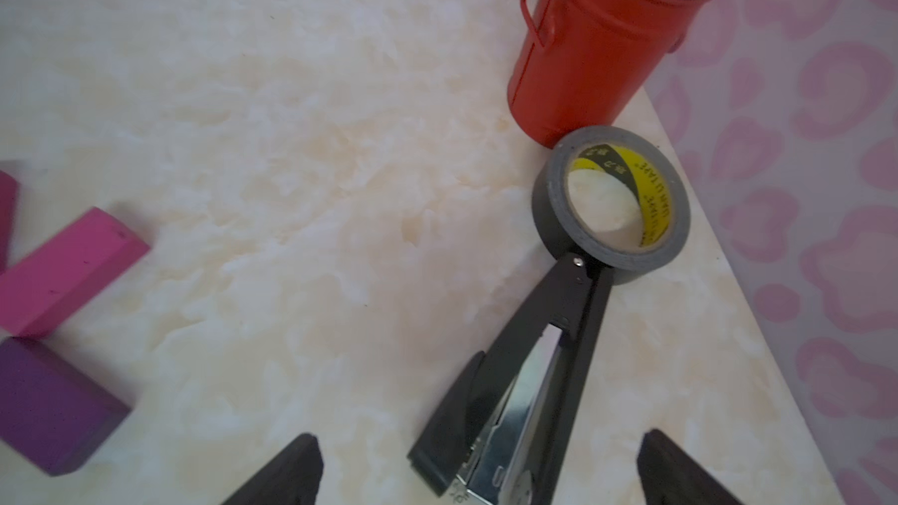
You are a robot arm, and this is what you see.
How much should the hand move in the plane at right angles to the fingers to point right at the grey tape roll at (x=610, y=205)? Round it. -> right by 0.10 m; up by 0.01 m
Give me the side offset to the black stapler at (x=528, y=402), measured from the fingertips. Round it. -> right by 0.03 m
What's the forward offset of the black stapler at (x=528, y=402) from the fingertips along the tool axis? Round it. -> ~0.07 m
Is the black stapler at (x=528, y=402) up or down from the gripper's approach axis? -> down
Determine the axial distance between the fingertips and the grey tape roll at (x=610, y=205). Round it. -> ~0.19 m
